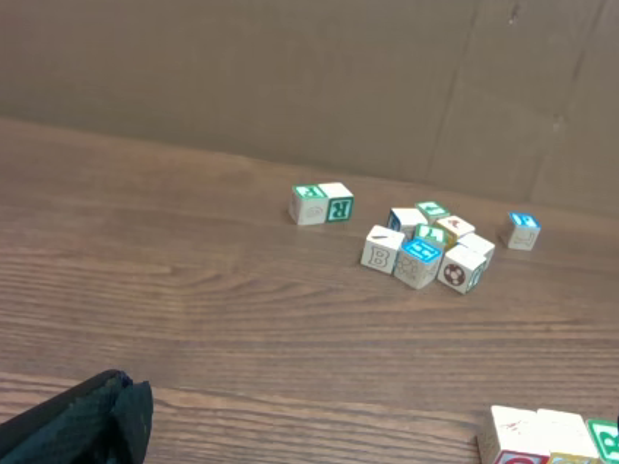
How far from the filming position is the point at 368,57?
56.1 cm

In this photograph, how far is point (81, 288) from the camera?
14.61 inches

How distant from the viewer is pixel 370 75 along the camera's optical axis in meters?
0.570

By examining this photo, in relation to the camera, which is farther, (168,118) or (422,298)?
(168,118)

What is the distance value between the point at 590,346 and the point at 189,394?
1.058ft

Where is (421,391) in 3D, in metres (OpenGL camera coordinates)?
(0.077, -0.110, -0.319)

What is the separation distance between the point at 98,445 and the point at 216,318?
27.5 centimetres

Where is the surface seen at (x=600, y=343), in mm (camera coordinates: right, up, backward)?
(253, -98, -384)

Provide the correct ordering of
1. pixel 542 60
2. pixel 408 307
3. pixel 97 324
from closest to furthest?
pixel 97 324
pixel 408 307
pixel 542 60

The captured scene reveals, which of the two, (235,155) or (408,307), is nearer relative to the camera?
(408,307)

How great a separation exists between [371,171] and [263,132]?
15.0cm

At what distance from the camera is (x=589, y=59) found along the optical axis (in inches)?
20.98

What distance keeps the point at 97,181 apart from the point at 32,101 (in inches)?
8.24

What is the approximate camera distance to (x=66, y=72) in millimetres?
613

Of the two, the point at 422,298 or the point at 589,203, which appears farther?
the point at 589,203

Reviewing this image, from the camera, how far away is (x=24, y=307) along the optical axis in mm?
347

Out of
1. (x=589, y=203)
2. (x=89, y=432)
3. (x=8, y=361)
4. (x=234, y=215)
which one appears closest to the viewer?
(x=89, y=432)

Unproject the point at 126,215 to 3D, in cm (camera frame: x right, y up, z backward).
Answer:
(-16.9, 1.6, -46.6)

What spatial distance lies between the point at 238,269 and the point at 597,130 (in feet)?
1.611

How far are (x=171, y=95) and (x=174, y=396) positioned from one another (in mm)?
425

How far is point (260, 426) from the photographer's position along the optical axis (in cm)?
28.4

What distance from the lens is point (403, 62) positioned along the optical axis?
0.558 meters

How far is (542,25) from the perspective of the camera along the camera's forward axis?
52.0 cm
